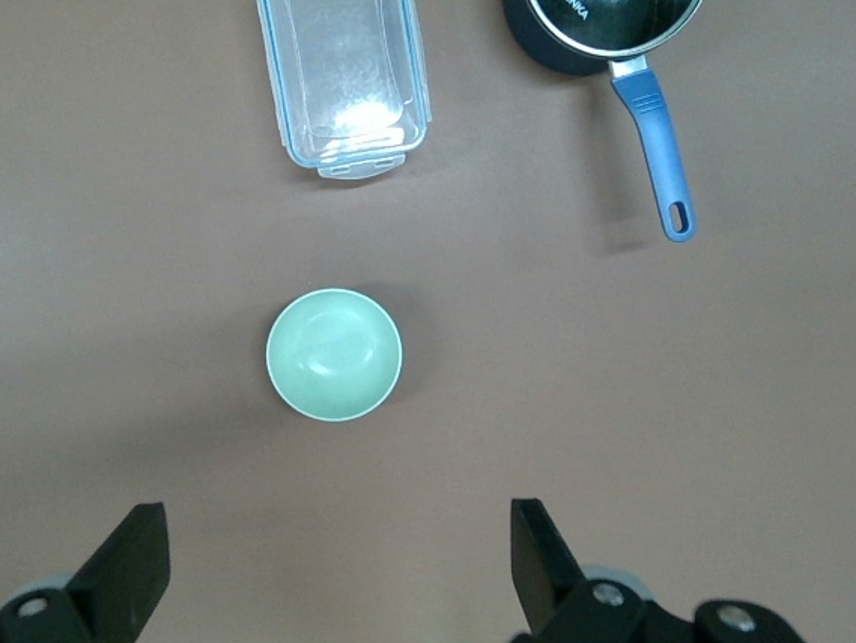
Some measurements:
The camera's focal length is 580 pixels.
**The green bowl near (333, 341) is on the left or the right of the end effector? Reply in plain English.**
Aligning the TCP with the green bowl requires a shift to the left.

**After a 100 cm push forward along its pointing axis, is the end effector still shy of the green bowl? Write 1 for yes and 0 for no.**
0

